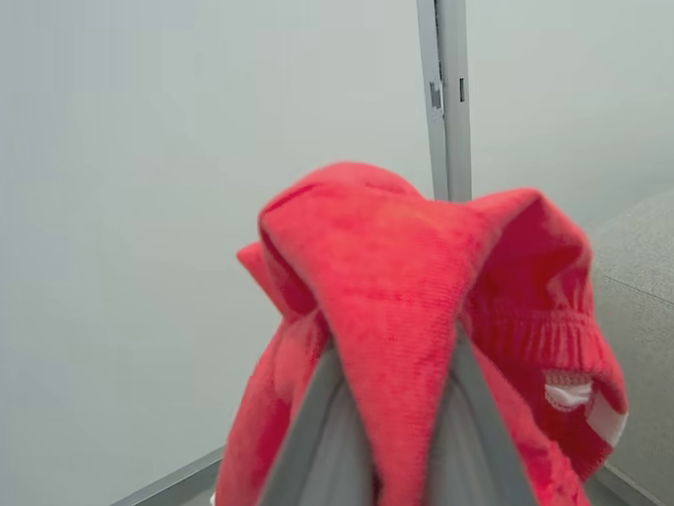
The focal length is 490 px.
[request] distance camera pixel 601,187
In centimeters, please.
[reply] 90.6 centimeters.
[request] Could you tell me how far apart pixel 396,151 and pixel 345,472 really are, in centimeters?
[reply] 62.4 centimeters.
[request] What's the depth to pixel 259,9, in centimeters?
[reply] 51.5 centimeters.
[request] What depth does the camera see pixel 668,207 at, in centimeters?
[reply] 51.4 centimeters.
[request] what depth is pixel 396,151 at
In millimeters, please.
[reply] 660 millimeters.
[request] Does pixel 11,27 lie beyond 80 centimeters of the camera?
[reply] No.
